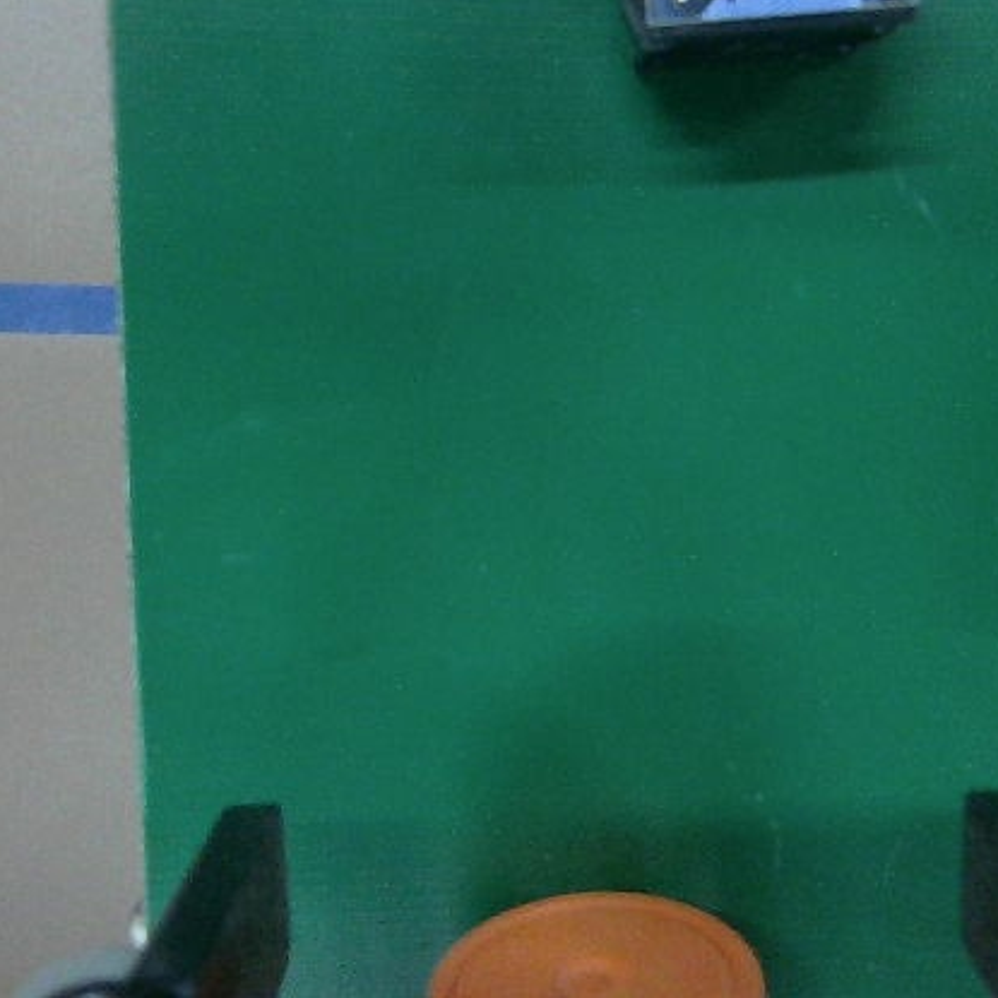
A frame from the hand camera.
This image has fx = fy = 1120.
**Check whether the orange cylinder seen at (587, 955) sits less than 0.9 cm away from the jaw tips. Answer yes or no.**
no

